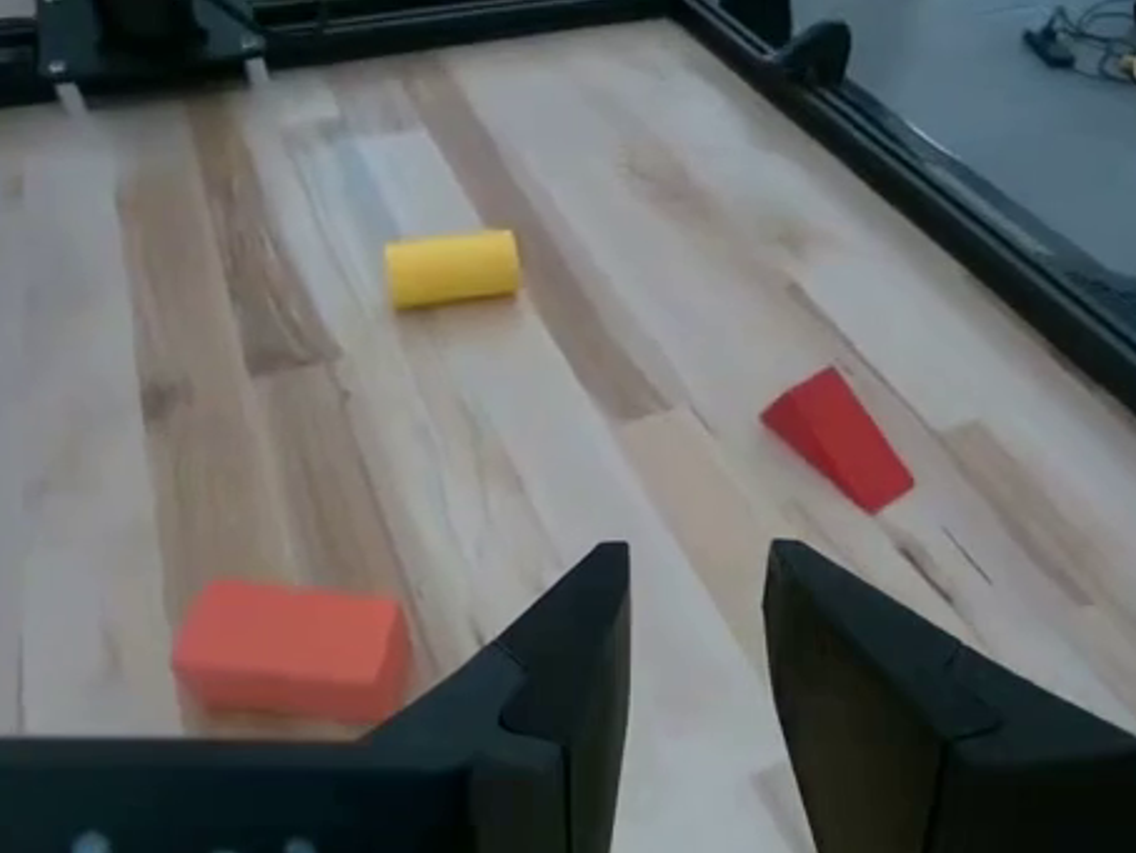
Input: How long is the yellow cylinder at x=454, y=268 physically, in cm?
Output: approx. 5.8 centimeters
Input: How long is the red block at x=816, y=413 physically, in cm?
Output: approx. 6.0 centimeters
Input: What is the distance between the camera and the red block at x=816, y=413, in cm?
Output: approx. 33.1 centimeters
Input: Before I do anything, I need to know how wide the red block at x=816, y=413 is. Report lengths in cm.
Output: approx. 3.0 centimeters
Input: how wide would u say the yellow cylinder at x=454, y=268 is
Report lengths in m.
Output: approx. 0.028 meters
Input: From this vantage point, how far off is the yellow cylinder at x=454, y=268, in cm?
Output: approx. 37.5 centimeters
